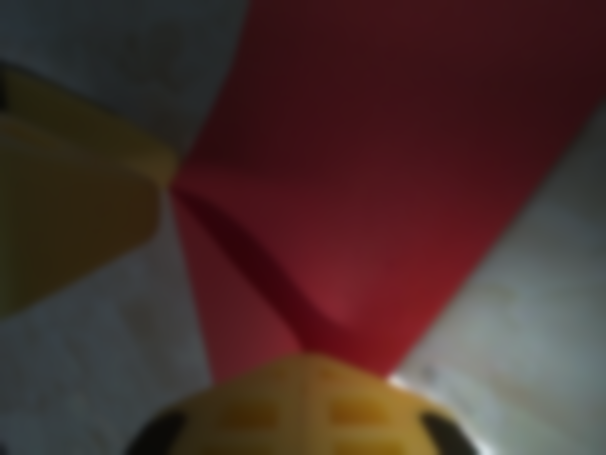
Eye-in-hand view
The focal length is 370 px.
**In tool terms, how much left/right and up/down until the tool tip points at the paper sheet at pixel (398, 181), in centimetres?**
right: 2.5 and up: 4.1

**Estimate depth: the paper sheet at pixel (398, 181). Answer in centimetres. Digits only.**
9.9

